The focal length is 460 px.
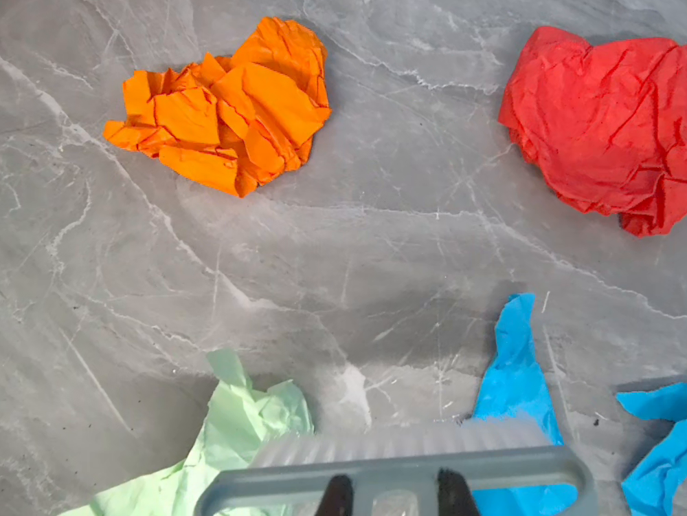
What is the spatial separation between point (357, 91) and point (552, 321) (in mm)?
166

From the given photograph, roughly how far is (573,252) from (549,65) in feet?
0.313

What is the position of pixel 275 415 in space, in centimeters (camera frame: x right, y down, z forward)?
(-2.7, 6.1, 20.2)

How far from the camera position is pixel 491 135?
26.0 centimetres

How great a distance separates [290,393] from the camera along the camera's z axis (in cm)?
21.6

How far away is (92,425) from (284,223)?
0.129 metres

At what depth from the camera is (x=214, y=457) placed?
188 millimetres

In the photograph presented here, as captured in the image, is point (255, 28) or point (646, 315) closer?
point (646, 315)

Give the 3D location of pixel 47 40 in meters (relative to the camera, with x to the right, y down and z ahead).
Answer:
(-0.186, -0.130, 0.312)

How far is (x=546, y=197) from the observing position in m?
0.246

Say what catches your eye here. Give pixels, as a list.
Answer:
- brush (395, 452)

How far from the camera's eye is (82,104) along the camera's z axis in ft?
0.970

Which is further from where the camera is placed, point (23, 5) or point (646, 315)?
point (23, 5)

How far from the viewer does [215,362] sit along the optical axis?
0.719ft

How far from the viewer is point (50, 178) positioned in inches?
11.18

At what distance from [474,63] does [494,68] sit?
1.3cm

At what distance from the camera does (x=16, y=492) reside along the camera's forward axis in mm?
240

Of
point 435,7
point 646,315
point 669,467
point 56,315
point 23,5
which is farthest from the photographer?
point 23,5
